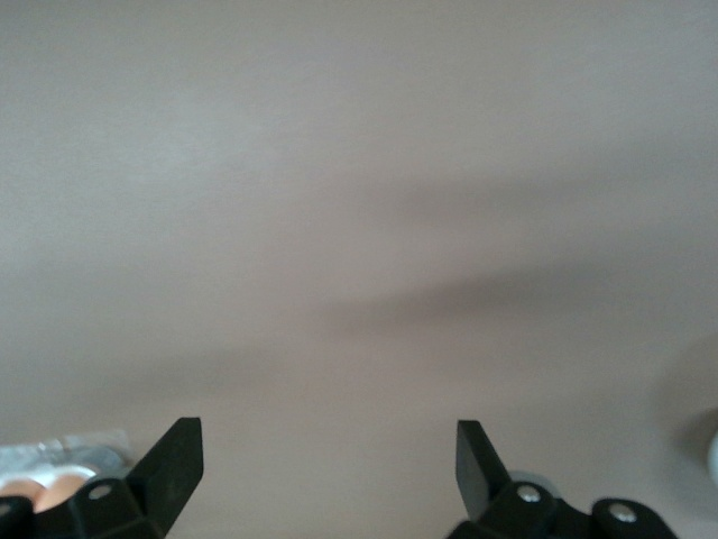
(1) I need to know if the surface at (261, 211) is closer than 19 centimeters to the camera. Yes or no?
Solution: no
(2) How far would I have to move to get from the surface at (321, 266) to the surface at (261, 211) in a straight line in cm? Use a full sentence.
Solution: The direct distance between the surface at (321, 266) and the surface at (261, 211) works out to 6.3 centimeters.
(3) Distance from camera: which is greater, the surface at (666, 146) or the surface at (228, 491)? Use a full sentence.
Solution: Of the surface at (666, 146) and the surface at (228, 491), the one sitting further away is the surface at (228, 491).
